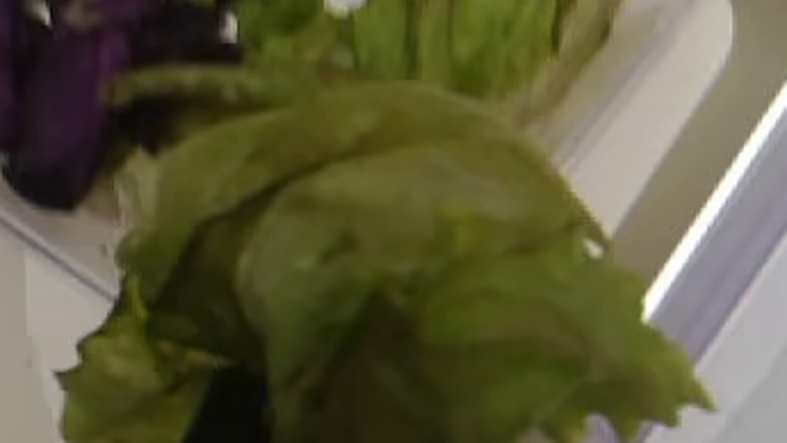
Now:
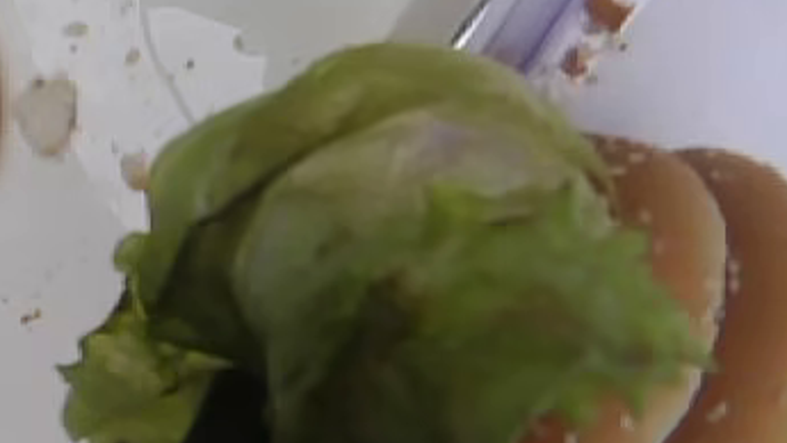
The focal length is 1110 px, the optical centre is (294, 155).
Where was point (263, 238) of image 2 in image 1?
moved
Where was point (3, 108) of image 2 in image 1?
out of view
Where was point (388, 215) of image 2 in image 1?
moved
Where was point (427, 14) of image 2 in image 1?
out of view
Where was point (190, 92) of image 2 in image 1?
out of view
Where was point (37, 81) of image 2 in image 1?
out of view
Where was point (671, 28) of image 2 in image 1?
out of view
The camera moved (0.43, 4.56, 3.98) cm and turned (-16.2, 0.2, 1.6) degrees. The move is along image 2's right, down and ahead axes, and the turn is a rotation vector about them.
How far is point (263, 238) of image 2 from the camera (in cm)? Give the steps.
Match in image 1: it moved, so can't triangulate
Depth by eye ~ 10.7 cm
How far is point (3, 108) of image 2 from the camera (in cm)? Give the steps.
Match in image 1: out of view, so can't triangulate
Depth by eye ~ 25.5 cm
